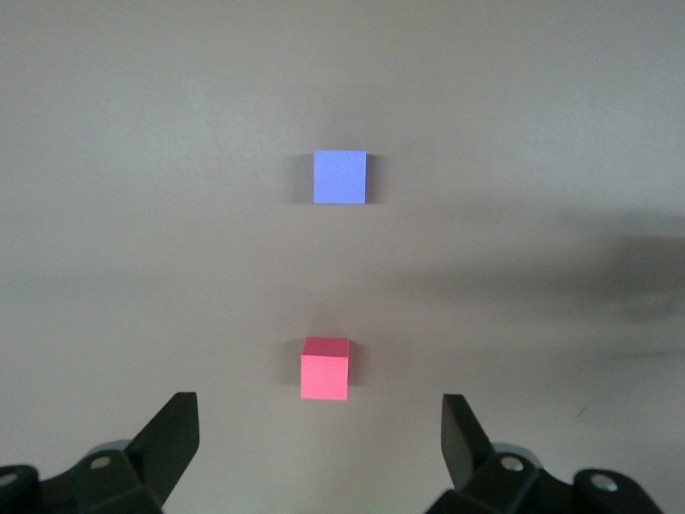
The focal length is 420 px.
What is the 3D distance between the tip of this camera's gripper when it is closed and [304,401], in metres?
0.472

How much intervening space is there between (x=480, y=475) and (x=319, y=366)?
17.66 inches

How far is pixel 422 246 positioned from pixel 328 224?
5.10 inches

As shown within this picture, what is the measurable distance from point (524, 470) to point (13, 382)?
29.61 inches

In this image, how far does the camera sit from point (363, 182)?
1.587 ft

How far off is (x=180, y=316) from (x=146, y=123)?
262mm

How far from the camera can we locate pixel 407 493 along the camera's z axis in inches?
25.30

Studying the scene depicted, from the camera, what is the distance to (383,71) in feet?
1.669

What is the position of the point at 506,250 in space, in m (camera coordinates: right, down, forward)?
(0.216, -0.016, 0.555)

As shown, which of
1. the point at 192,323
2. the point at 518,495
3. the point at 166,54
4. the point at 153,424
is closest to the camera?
the point at 518,495

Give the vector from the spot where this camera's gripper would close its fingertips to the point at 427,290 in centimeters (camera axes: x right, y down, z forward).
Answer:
(12.2, -2.2, 40.5)

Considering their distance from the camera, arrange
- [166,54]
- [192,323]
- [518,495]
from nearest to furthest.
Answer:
1. [518,495]
2. [166,54]
3. [192,323]

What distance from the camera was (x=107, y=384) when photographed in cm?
61.0

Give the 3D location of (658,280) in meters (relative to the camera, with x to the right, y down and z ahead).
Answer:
(0.426, 0.025, 0.559)

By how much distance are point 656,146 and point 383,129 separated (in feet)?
1.140

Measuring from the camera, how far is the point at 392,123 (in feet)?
1.715

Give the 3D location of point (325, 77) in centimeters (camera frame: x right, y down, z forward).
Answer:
(-2.5, -22.8, 51.2)

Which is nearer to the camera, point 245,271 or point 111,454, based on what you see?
point 111,454

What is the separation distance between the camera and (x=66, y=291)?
57.9cm

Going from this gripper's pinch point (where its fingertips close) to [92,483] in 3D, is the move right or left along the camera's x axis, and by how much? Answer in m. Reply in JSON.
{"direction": "left", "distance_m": 0.049}

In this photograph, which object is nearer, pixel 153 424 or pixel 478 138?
pixel 153 424

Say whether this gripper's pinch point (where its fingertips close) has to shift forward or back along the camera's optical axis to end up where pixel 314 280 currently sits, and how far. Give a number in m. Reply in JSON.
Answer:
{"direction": "forward", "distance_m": 0.406}

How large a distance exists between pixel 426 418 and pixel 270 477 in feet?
0.855

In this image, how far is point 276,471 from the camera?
640mm

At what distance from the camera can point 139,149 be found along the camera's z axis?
53.5 centimetres

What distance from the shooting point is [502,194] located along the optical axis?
0.539 meters

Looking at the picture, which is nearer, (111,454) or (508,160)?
(111,454)
